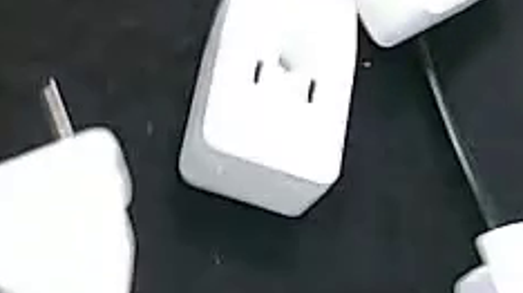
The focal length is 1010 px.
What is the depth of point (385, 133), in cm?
22.8
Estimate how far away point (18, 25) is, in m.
0.208
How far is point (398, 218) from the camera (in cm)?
22.4
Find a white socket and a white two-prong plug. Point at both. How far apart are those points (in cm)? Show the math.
White socket: pixel (271, 81), depth ≈ 19.9 cm
White two-prong plug: pixel (45, 231), depth ≈ 12.2 cm
Gap in the image plane ≈ 4.7 cm
Depth gap = 19.9 − 12.2 = 7.7 cm
Straight-line distance = √(gap in the image plane² + depth gap²) = √(4.7² + 7.7²) = 9.0 cm
